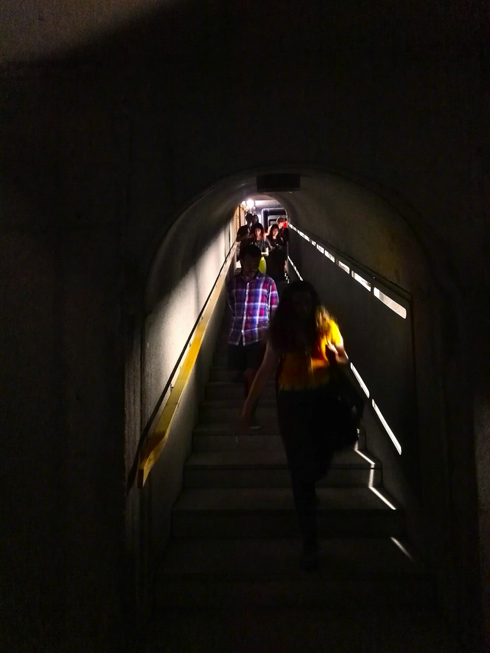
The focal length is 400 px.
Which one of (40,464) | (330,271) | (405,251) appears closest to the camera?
(40,464)

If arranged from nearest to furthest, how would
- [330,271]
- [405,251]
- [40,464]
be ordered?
[40,464]
[405,251]
[330,271]

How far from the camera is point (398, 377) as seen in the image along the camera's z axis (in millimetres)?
3061

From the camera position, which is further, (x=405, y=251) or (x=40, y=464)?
(x=405, y=251)

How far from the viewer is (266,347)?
2.68 meters

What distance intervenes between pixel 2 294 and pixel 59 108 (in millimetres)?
1159

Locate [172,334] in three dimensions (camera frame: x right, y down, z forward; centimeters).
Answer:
(-58, 7, 321)

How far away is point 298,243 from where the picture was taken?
8.05 meters

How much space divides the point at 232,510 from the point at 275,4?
3340mm

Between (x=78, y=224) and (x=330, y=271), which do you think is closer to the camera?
(x=78, y=224)

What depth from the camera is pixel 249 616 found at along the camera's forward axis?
2496 millimetres

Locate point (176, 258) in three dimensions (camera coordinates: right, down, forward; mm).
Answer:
(-552, -550, 3234)

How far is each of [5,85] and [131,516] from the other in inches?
104

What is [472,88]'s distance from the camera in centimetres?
230

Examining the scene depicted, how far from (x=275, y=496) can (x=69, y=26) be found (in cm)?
348

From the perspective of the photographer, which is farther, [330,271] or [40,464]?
[330,271]

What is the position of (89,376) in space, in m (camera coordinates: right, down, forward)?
(-0.90, 0.29, 2.30)

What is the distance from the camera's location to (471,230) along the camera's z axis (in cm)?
228

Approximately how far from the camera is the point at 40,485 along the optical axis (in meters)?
2.30

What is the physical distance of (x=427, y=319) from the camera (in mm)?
2504

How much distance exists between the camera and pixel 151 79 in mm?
2379

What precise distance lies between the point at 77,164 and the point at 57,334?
102 cm

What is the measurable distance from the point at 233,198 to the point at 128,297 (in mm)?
3246
